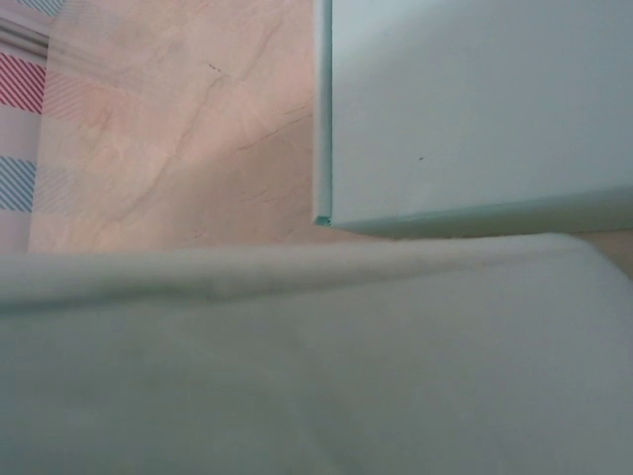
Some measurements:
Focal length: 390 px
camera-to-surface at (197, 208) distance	25.9cm
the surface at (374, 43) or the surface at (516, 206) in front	the surface at (516, 206)
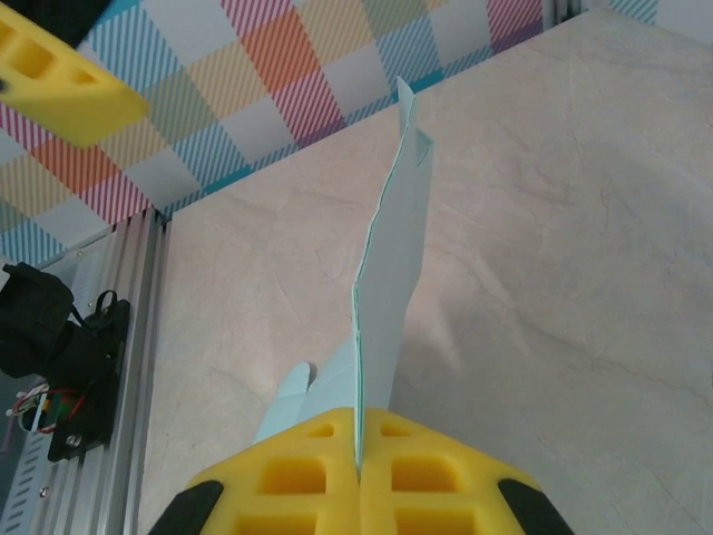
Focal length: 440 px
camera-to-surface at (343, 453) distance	7.1cm
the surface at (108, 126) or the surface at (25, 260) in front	the surface at (108, 126)
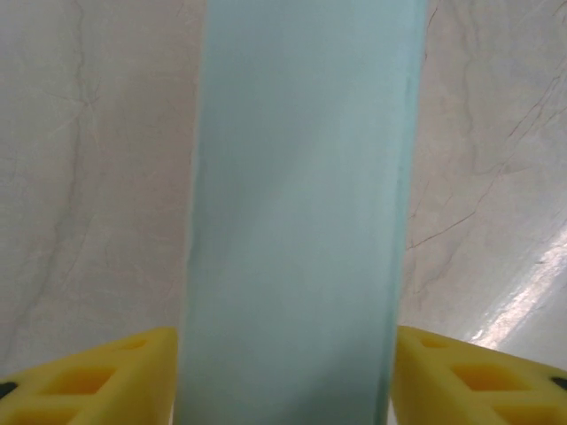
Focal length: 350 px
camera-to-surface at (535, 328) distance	15.2cm
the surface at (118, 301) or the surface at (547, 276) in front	the surface at (547, 276)
